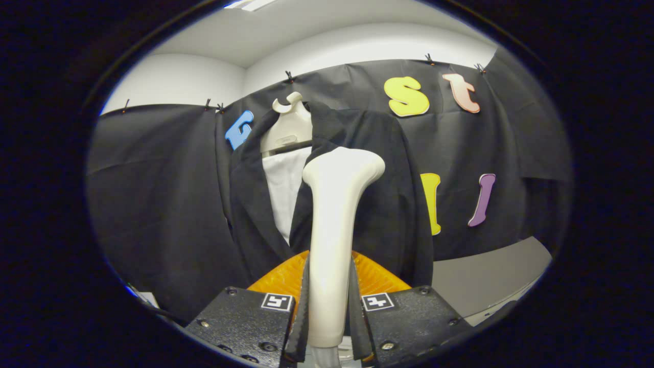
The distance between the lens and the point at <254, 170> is 29.3 cm.
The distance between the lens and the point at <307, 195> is 24.1 cm.
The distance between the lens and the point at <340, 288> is 9.2 cm.
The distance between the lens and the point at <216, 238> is 76.7 cm.
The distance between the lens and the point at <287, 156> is 28.2 cm.
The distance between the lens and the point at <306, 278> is 9.3 cm.
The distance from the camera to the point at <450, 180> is 56.5 cm.
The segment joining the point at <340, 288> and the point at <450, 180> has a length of 69.8 cm.
